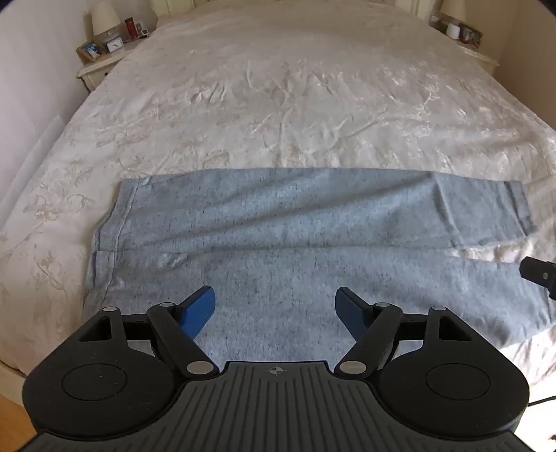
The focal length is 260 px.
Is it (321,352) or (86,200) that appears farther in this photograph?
(86,200)

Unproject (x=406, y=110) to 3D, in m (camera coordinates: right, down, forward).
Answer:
(0.317, -0.303, 0.522)

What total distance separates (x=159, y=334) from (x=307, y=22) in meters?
1.272

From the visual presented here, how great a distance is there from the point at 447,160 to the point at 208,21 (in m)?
1.245

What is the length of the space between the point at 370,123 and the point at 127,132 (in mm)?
572

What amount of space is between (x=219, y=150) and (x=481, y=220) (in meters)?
0.518

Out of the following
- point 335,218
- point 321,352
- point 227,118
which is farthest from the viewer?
point 227,118

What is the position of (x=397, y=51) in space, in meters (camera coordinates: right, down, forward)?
(0.462, -0.701, 0.727)

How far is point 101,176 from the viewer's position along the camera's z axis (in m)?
0.453

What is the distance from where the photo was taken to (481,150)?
1.446 ft

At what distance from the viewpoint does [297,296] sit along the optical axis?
0.312 metres

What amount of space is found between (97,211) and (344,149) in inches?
19.43

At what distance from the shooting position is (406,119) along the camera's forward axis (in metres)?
0.503

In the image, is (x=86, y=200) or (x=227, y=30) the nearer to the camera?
(x=86, y=200)

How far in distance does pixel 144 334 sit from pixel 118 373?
0.034m

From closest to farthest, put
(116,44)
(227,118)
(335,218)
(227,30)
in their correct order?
(335,218) → (227,118) → (227,30) → (116,44)

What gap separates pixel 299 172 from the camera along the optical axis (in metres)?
0.428

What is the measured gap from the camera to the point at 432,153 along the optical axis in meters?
0.448

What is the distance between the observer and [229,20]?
35.71 inches

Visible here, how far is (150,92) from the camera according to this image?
2.013 ft

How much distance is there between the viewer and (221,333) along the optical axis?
29.5 cm

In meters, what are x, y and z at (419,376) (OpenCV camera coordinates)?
(0.037, 0.038, 0.053)

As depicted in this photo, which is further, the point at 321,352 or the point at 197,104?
the point at 197,104
